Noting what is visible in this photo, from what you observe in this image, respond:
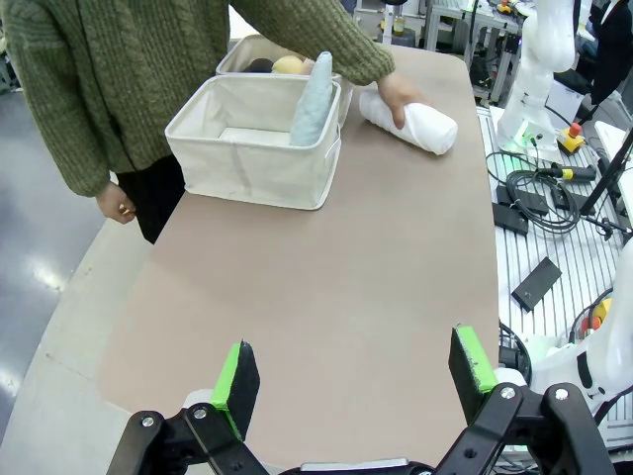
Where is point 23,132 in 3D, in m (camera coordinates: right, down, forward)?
(-2.844, -1.063, 2.533)

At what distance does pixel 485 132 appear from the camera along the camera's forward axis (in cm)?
100.9

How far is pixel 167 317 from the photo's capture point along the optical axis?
0.519 meters

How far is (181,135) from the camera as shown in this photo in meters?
0.614

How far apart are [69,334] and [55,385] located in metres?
0.263

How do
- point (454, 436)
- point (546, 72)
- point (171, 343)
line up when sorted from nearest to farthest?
point (454, 436) → point (171, 343) → point (546, 72)

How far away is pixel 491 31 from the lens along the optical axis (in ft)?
7.921

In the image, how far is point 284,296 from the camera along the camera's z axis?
1.772ft

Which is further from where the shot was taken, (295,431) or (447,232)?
(447,232)

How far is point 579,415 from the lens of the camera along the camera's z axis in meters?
0.072

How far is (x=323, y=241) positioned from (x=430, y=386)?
0.941 feet

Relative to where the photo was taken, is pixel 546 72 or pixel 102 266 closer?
pixel 546 72

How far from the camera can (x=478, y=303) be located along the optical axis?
1.714 ft

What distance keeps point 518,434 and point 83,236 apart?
217.4 centimetres

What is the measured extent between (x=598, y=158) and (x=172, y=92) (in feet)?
4.195

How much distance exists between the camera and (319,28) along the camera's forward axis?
58.4 centimetres

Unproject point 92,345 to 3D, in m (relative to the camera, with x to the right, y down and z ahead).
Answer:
(-1.018, 0.478, 1.370)

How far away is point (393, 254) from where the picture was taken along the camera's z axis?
0.579 m

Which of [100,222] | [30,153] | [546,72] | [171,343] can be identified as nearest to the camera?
[171,343]

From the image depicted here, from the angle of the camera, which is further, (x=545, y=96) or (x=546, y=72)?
(x=545, y=96)

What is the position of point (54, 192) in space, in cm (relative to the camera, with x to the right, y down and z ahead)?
(-178.5, -33.5, 198.5)

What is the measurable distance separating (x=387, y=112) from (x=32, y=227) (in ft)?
7.476

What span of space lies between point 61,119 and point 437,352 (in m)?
0.726
